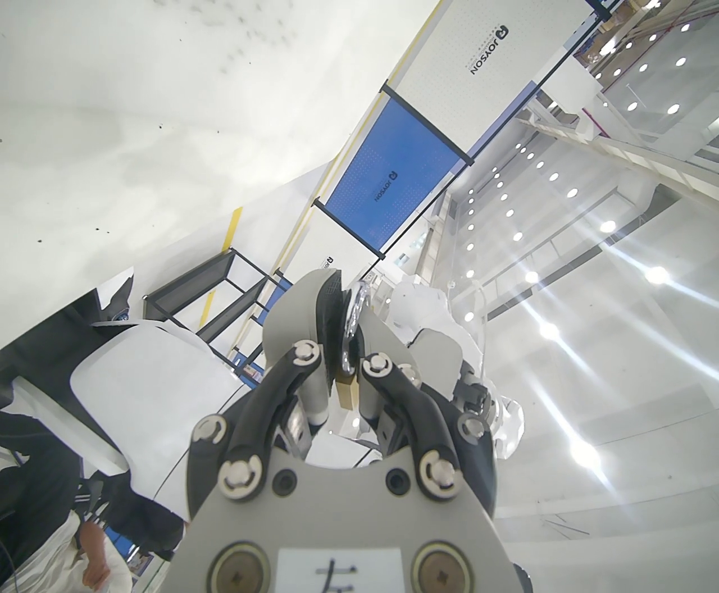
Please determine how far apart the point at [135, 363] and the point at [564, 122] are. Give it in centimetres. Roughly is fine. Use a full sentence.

As the crow flies, the point at [135, 363] to the point at [564, 122] is 1125 cm.

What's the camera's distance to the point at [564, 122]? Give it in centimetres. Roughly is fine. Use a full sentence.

The point at [564, 122] lies at roughly 761 cm from the camera.

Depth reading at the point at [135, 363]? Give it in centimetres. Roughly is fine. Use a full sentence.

The point at [135, 363] sits 41 cm from the camera.

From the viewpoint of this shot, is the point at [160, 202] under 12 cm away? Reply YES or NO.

NO.

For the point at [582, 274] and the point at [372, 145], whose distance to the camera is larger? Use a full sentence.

Between the point at [582, 274] and the point at [372, 145], the greater distance from the camera belongs to the point at [582, 274].

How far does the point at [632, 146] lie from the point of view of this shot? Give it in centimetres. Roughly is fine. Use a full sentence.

The point at [632, 146] lies at roughly 583 cm from the camera.

